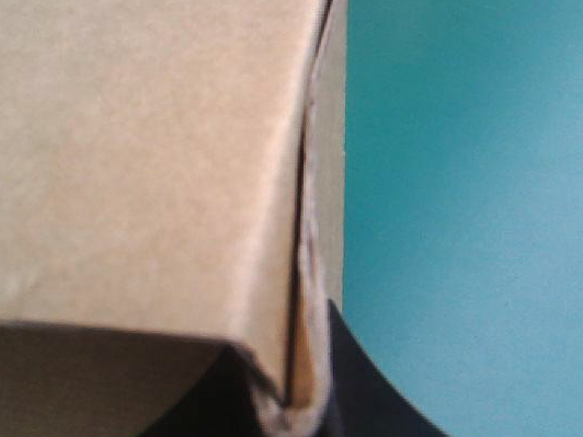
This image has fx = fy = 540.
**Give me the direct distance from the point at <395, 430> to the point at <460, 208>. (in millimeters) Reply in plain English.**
The segment joining the point at <395, 430> and the point at <460, 208> has a length of 238 mm.

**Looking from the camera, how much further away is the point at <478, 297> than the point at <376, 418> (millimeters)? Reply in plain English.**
The range offset of the point at <478, 297> beyond the point at <376, 418> is 190 mm.

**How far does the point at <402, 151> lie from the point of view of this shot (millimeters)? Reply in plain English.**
From the viewpoint of this photo, the point at <402, 151> is 322 mm away.

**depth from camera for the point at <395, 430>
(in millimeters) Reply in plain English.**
The depth of the point at <395, 430> is 73 mm.

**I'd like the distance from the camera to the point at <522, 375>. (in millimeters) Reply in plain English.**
The point at <522, 375> lies at roughly 244 mm from the camera.

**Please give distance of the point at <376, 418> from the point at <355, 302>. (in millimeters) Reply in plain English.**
distance from the point at <376, 418> to the point at <355, 302> is roughly 197 mm

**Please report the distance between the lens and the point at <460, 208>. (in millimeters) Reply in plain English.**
The photo places the point at <460, 208> at a depth of 295 mm.

